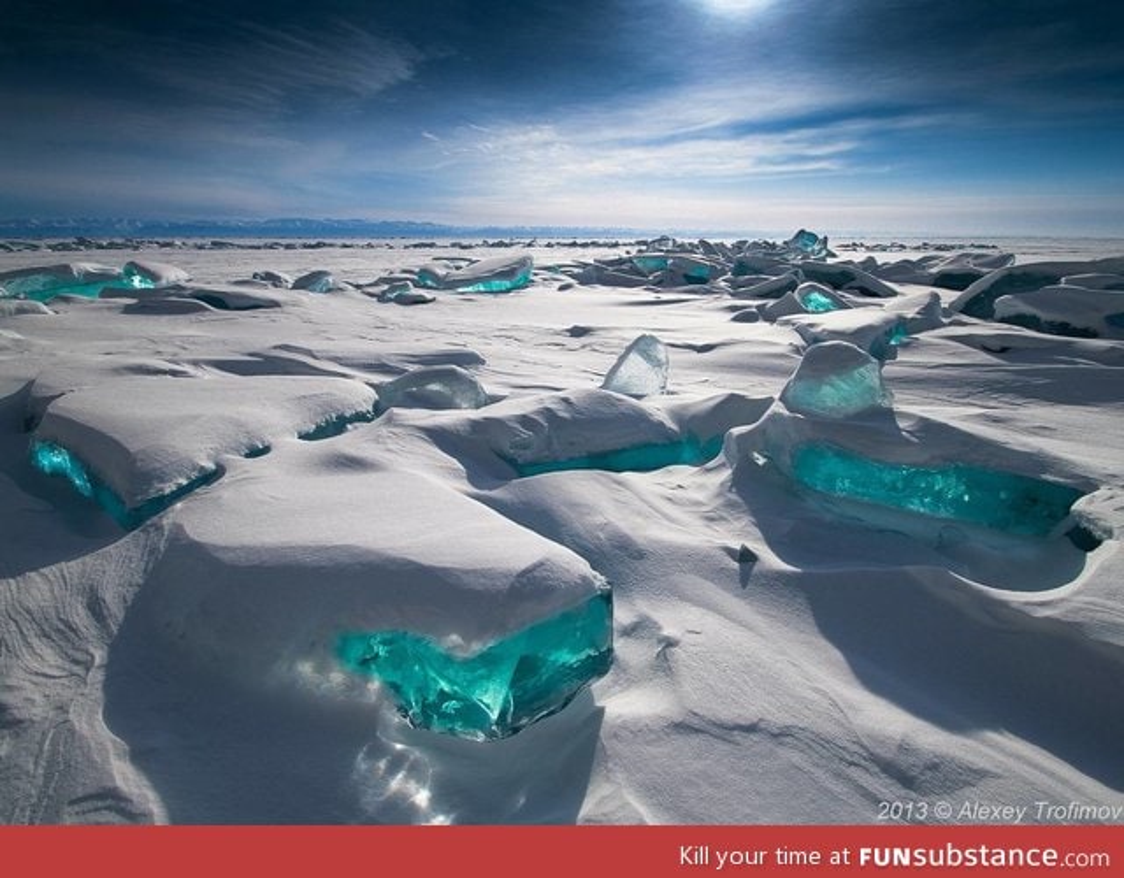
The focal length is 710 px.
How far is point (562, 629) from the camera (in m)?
1.99
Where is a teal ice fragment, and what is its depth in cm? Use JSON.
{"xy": [936, 489], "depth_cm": 307.8}
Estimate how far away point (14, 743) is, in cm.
182.6
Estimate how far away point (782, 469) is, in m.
3.29
